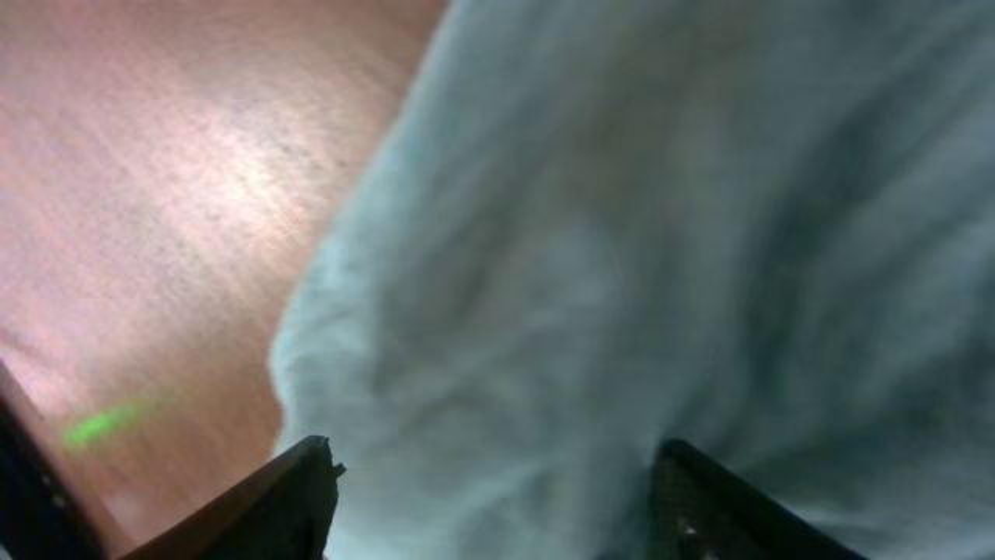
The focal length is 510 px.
[request] Camera distance of the cloth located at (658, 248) (mm)? Just the number.
[reply] 120
[request] What left-right shift would put the TCP in line with the cloth (mm)?
[reply] right by 39
[request] To aim straight at the cloth, how far up or down in the tool frame should the gripper travel (mm)?
[reply] up by 28
